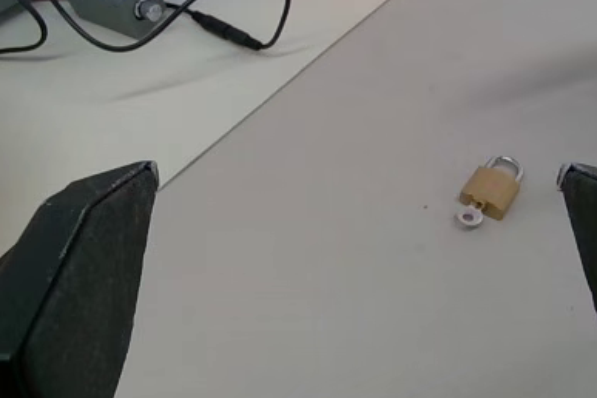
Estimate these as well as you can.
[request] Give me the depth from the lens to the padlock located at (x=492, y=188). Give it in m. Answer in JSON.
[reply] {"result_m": 0.315}
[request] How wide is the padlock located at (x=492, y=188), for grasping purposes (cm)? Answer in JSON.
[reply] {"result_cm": 2.3}
